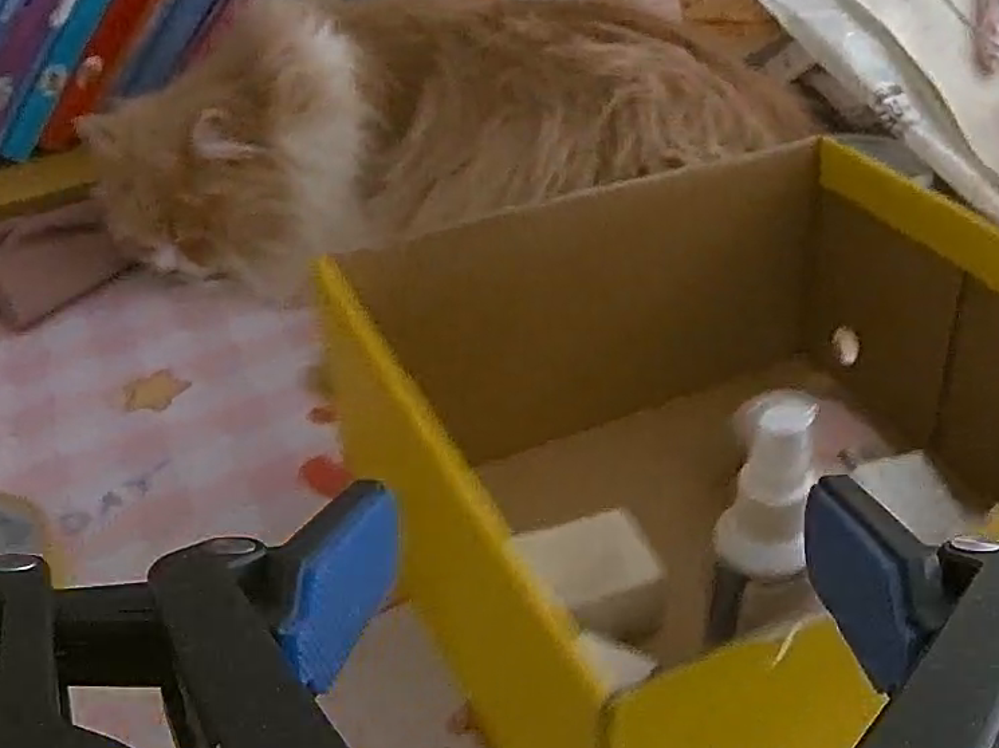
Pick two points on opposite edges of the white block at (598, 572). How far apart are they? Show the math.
True size ≈ 4.8 cm
Opposite edges: (567, 523), (639, 637)
Size in pixels = √((639 − 567)² + (637 − 523)²) = 135 px
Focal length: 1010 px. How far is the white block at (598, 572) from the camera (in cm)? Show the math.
Depth = focal length × true size ÷ size in pixels = 1010 × 4.8 ÷ 135 = 35.9 cm
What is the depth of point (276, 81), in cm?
52.7
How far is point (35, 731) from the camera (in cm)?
6.1
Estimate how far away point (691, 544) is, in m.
0.39
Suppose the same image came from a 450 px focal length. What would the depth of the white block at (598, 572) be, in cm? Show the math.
Depth = focal length × true size ÷ size in pixels = 450 × 4.8 ÷ 135 = 16.0 cm
